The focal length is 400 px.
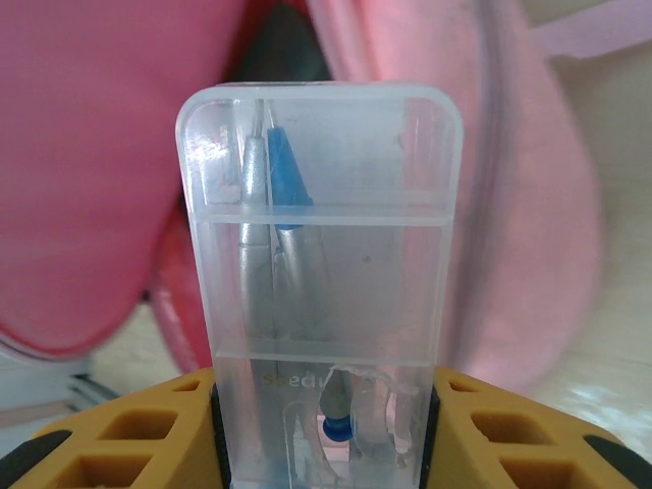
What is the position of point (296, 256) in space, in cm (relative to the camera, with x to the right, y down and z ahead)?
(-0.5, 0.3, 7.2)

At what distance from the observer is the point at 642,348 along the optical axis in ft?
0.671

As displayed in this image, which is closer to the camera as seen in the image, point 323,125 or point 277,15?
point 323,125

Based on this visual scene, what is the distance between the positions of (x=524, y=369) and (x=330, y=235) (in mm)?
219

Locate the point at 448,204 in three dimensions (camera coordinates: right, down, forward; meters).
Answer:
(0.022, -0.007, 0.069)

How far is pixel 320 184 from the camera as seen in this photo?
0.225 ft

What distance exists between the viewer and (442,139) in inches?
2.57

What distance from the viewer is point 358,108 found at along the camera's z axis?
0.064 m

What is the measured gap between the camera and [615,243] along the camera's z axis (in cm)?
21.6

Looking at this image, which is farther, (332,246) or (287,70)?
(287,70)

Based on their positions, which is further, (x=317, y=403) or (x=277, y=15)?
(x=277, y=15)

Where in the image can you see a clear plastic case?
(321, 255)

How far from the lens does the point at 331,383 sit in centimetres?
7.8

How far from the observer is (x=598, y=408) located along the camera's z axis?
21.4 centimetres

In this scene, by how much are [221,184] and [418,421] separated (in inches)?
2.32

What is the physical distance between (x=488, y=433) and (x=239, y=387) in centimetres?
4.7

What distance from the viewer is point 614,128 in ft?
0.725

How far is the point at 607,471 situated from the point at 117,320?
290 millimetres
